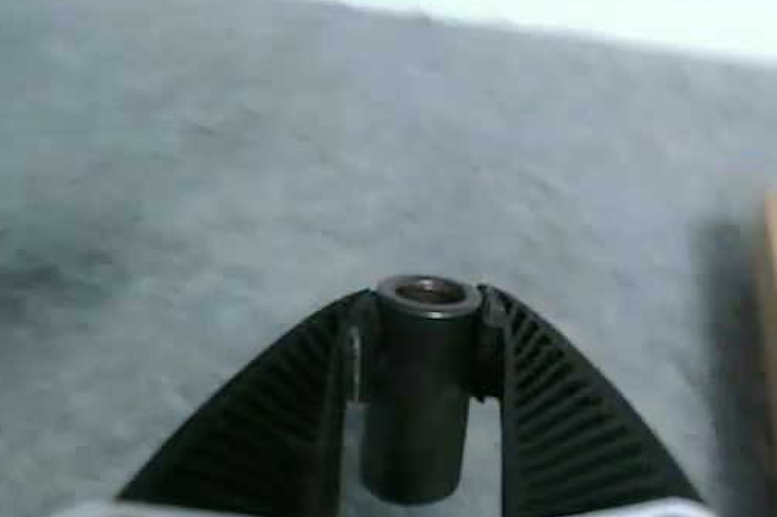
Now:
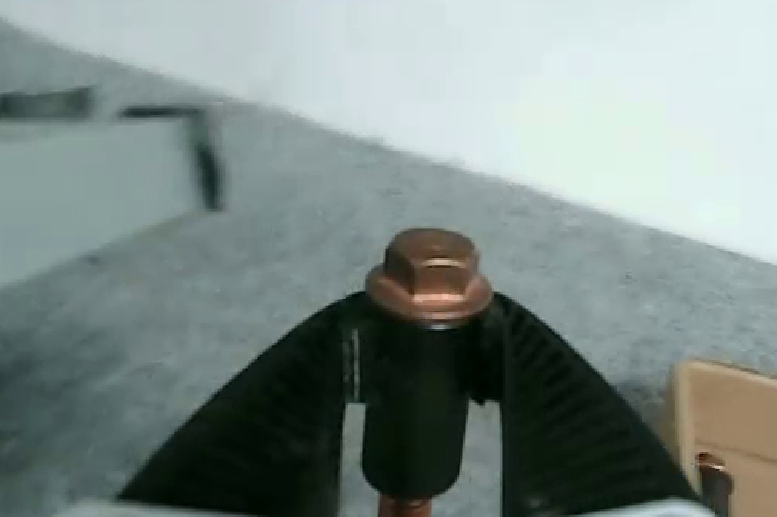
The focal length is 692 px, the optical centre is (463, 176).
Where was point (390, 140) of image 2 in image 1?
[431, 13]
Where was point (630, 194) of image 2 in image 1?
[695, 25]
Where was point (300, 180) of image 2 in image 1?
[346, 69]
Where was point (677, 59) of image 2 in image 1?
out of view
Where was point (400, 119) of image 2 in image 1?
out of view
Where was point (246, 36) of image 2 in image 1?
out of view
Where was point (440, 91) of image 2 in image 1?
out of view
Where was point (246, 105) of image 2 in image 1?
[281, 2]
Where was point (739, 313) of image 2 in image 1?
out of view
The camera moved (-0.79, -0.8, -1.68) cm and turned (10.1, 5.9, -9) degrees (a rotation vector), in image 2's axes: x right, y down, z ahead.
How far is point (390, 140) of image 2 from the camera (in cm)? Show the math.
In image 1: (431, 13)
Lens distortion: small
With the camera's turn undone = (431, 13) rotated by (-10.1, -5.9, 9) degrees = (377, 128)
Disparity in x = 377 − 390 = -13 px
Pixels from centre = 377 − 463 = -86 px
Depth = (focal length × move right − pixels from centre × move ahead) / disparity = (692 × (-0.79) − (-86) × (-1.68)) / (-13) = (-546.68 − 144.48) / (-13) = -691.16 / (-13) = 53.2 cm
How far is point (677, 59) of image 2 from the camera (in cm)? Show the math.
In image 1: out of view, so can't triangulate
Depth ≈ 42.9 cm
